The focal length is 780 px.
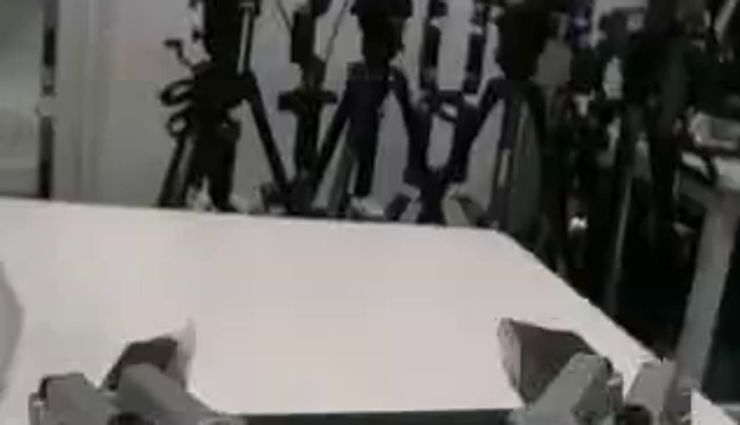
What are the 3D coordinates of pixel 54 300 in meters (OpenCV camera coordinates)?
(-0.206, 0.057, 0.498)

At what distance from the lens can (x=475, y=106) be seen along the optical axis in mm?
1504

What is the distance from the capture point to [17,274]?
1.738 feet

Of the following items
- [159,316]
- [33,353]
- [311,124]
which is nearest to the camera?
[33,353]

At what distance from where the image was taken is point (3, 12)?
1338 mm

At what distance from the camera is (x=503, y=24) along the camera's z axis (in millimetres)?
1392

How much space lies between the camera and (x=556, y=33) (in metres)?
1.361

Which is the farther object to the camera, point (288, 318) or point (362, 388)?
point (288, 318)

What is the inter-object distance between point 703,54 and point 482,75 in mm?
407

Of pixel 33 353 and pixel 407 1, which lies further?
pixel 407 1

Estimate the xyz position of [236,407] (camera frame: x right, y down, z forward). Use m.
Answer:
(-0.069, 0.100, 0.398)

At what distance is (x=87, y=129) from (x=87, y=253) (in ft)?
3.395

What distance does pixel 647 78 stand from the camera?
148.5 centimetres

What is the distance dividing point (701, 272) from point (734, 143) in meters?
0.517

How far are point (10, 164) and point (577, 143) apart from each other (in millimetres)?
964

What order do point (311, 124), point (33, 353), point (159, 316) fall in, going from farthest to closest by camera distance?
point (311, 124) → point (159, 316) → point (33, 353)

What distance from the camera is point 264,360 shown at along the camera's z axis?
0.452 m

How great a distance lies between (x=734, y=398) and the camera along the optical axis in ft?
5.756

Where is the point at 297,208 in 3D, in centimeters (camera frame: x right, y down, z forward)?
(-12.2, -0.6, 128.9)

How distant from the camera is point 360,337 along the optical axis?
19.83 inches

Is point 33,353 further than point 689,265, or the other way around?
point 689,265

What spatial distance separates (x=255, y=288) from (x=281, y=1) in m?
1.228

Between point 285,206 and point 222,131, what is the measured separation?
20.5 centimetres
